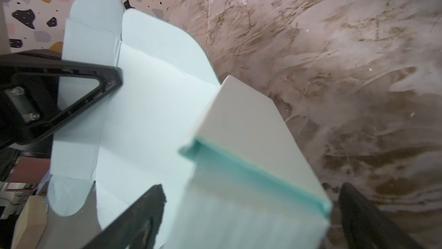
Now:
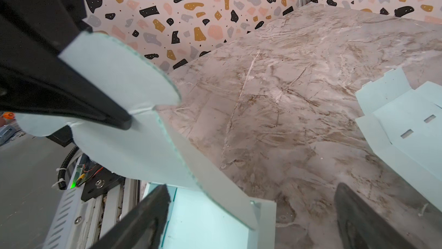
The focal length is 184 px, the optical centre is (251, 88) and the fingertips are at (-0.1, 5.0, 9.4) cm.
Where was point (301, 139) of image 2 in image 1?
[279, 26]
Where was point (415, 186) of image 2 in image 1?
out of view
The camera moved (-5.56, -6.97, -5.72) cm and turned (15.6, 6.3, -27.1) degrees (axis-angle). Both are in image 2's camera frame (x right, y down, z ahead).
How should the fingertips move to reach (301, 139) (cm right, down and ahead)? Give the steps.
Match in image 1: (279, 26)
Lens distortion: small, but non-square pixels can throw off triangulation
Depth: about 29.5 cm
Right of the camera: about 8.0 cm
Down from the camera: about 7.7 cm
Offset = (right, down, depth) - fingertips = (8.0, 7.7, 29.5) - (-0.1, 5.0, 9.4) = (8.1, 2.7, 20.1) cm
Would closing now pinch that exact spot? no
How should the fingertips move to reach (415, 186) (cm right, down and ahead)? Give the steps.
Match in image 1: out of view, so can't triangulate
Depth: about 20.3 cm
Right of the camera: about 18.2 cm
Down from the camera: about 10.1 cm
Offset = (right, down, depth) - fingertips = (18.2, 10.1, 20.3) - (-0.1, 5.0, 9.4) = (18.3, 5.1, 10.9) cm
Would closing now pinch that exact spot? no
